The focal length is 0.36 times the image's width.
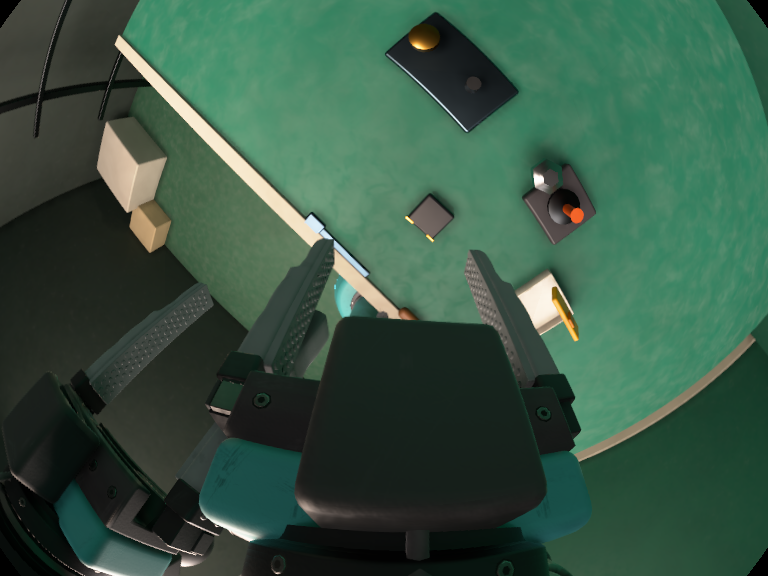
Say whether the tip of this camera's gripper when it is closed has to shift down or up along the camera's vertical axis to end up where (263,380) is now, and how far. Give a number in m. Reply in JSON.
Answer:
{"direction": "down", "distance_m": 0.042}

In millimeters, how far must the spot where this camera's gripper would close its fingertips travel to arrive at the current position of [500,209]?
272

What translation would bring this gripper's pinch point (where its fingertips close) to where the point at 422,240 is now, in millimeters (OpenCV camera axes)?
(48, -53, 250)

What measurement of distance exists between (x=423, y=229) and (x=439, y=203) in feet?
0.147

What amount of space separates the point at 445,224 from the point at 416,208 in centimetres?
4.7

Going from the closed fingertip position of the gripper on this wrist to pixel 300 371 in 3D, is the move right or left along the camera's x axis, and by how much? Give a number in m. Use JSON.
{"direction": "left", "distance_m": 0.047}

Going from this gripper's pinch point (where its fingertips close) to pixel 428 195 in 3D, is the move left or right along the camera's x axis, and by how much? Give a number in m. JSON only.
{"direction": "right", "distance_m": 0.051}

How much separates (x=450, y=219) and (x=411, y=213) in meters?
0.056

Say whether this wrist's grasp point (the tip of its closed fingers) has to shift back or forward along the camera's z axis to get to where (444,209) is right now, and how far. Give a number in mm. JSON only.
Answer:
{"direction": "forward", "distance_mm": 204}

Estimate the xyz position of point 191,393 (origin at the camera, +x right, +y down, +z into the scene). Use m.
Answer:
(-1.127, 0.618, 1.284)

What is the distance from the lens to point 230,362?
74 millimetres

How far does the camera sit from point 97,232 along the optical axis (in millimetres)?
1170

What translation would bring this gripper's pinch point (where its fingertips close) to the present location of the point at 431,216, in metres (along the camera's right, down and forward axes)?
(0.056, -0.081, 0.212)

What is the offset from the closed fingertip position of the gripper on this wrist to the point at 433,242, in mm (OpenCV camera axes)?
(65, -50, 248)

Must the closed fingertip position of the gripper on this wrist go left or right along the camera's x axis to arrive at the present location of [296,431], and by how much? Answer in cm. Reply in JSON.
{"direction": "left", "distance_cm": 2.9}

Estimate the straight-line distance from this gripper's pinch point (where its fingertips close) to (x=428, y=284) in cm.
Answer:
29.3

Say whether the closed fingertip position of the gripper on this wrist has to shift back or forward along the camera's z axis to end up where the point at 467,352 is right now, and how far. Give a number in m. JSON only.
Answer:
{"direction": "back", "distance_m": 0.123}

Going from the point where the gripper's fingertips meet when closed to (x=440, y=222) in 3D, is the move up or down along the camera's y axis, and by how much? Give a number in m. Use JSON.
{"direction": "up", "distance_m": 0.073}

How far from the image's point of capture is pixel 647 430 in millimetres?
1025

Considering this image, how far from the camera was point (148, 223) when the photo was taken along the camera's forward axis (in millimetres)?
1346
